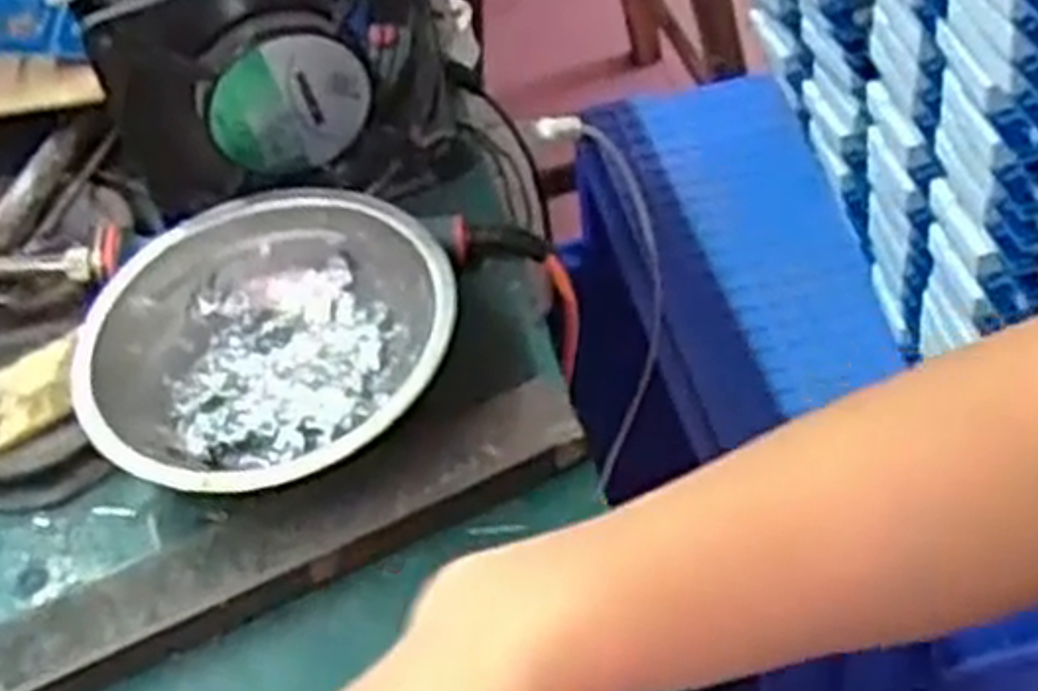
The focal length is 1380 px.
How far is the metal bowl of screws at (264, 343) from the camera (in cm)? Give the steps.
Edges: (77, 336), (455, 336)
True span ~ 12.9 cm
Span in pixels = 455 - 77 = 378 px
Depth = focal length * true span / span in pixels = 1380 * 12.9 / 378 = 47.1 cm
